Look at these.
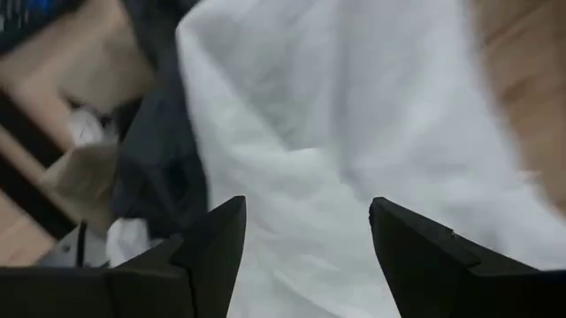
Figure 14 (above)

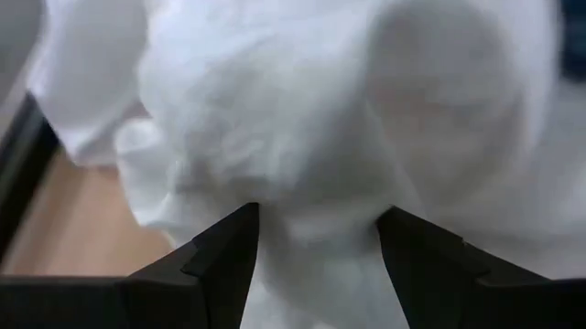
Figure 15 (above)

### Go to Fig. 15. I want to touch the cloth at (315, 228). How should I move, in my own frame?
0.1 inches left, 0.0 inches down and 0.2 inches back to get there.

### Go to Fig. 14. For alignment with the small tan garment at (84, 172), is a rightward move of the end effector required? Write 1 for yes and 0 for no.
0

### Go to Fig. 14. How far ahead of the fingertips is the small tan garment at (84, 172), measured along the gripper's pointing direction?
7.1 inches in the pointing direction.

